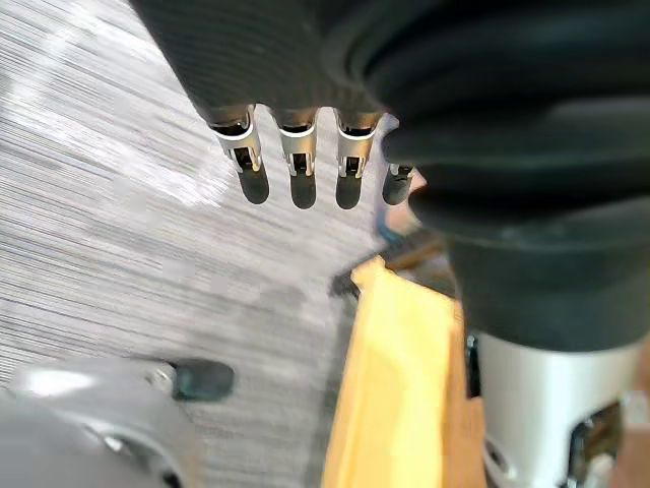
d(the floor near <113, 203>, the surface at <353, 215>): 46.4 centimetres
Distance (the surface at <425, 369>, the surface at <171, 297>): 41.6 centimetres
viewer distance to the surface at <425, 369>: 42.4 centimetres
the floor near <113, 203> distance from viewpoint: 51.8 centimetres
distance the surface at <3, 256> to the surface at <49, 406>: 42.2 centimetres
